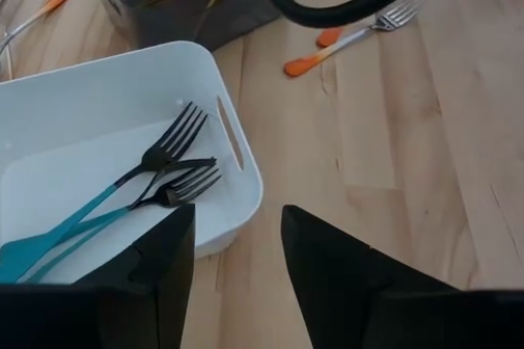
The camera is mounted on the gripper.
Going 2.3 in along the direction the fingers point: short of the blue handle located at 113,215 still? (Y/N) Y
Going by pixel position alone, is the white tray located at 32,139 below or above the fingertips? above
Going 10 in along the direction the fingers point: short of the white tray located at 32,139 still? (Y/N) N
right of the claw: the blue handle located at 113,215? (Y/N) N
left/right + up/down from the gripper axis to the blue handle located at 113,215 3.4 in left / 2.7 in down
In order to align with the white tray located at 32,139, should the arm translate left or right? left
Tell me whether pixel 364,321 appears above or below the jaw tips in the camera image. below
